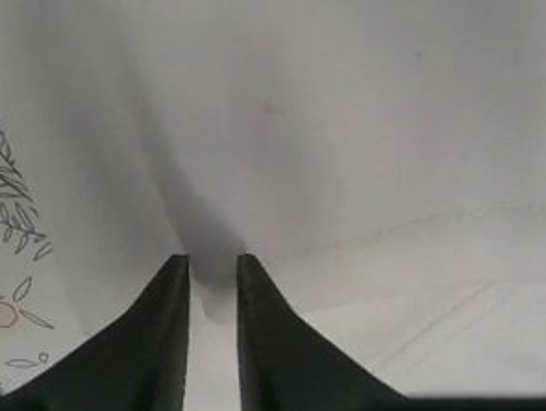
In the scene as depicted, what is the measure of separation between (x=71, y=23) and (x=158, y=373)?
0.243 feet

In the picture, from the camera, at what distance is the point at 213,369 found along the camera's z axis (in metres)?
0.188

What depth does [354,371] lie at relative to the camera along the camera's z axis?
90 mm

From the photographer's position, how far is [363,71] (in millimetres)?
141

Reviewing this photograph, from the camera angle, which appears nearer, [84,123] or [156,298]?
[156,298]

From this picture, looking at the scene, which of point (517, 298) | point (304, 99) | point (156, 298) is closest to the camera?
point (156, 298)

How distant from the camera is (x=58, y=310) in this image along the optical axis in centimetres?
18.1

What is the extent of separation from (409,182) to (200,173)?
4.4cm

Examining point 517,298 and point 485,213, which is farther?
point 517,298

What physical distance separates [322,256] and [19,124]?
0.072m

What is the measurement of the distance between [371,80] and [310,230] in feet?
0.122

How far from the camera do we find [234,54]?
13.6 centimetres

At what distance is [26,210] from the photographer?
16.2cm

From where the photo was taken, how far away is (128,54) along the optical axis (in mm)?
134

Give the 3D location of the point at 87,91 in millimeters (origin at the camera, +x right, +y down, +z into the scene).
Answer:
(-37, -22, 141)

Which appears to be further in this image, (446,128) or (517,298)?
(517,298)

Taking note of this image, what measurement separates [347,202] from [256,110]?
0.099 feet

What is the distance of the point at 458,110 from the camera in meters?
0.148

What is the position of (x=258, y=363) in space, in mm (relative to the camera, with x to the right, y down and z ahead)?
(-2, 19, 90)

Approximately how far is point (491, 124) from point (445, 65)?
0.018 meters

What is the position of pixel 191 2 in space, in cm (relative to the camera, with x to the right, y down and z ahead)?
(-1.5, -3.7, 12.9)

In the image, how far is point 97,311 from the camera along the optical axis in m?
0.180

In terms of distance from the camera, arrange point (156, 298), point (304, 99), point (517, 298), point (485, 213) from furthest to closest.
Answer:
point (517, 298) > point (485, 213) > point (304, 99) > point (156, 298)
